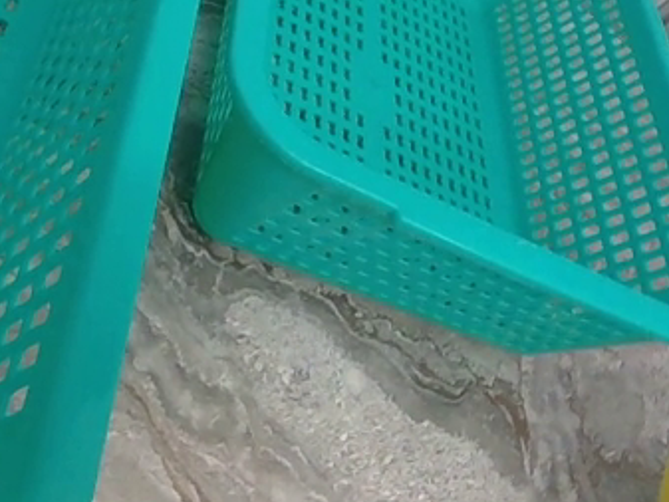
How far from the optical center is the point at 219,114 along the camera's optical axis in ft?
0.979

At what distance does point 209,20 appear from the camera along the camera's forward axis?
1.262 ft

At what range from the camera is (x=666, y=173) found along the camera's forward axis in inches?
15.82

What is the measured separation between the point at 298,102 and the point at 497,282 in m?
0.146

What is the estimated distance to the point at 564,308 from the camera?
326mm

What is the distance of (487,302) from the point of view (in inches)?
13.35

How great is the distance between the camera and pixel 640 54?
44.3cm

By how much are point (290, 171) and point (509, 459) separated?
0.196 metres

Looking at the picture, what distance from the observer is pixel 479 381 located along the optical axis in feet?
1.271

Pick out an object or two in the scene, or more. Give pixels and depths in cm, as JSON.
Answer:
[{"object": "teal baskets", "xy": [411, 86], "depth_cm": 46.4}]

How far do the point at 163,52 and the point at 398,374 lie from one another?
198 mm

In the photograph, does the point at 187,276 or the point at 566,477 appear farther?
the point at 566,477

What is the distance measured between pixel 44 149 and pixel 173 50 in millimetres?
56

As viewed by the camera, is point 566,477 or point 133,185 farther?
point 566,477

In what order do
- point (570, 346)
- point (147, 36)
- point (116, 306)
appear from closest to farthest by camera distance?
point (116, 306) → point (147, 36) → point (570, 346)

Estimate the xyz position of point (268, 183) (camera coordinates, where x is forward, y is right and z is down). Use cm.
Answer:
(26.7, -2.3, -2.3)

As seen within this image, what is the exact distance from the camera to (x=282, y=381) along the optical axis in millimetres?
320

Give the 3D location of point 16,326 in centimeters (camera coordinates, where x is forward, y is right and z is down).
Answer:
(18.6, -7.8, 1.9)
